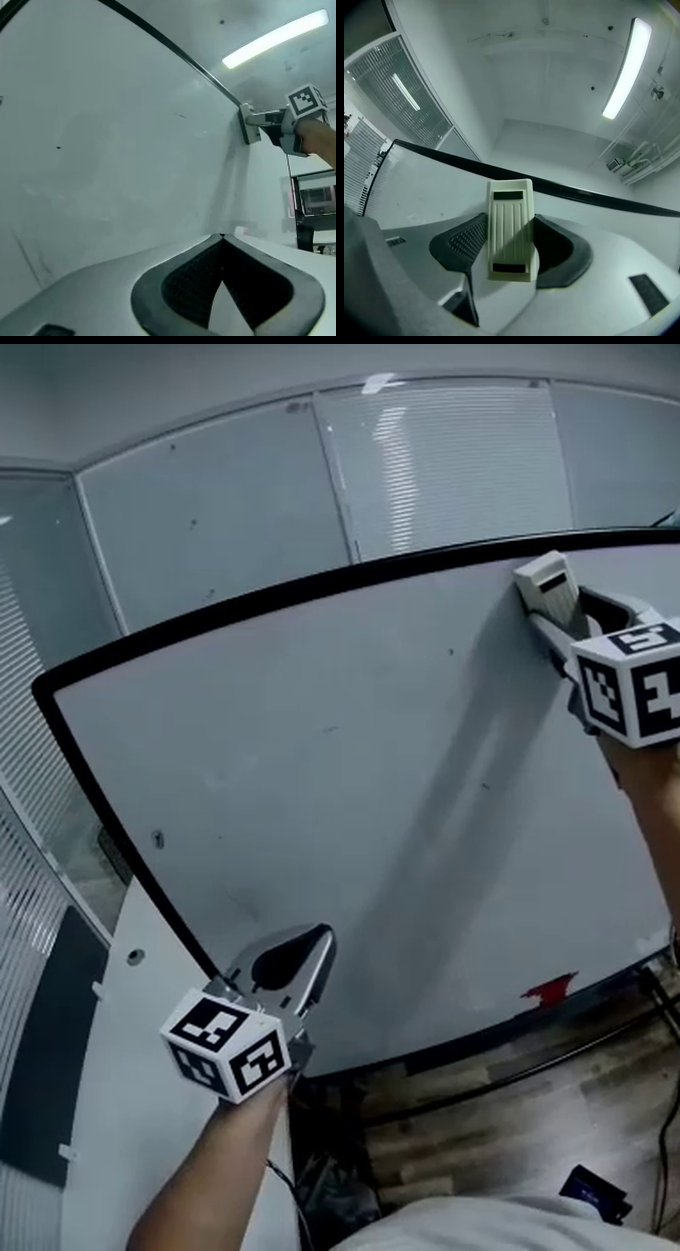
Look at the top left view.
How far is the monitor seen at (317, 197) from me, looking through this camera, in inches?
77.5 in.

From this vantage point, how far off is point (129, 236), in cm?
16.9 cm.

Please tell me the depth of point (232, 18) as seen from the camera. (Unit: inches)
60.1 in.

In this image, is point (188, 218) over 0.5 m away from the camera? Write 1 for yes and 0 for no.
0

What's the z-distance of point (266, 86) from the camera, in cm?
205.0 cm.

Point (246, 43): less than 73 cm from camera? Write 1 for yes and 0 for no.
0

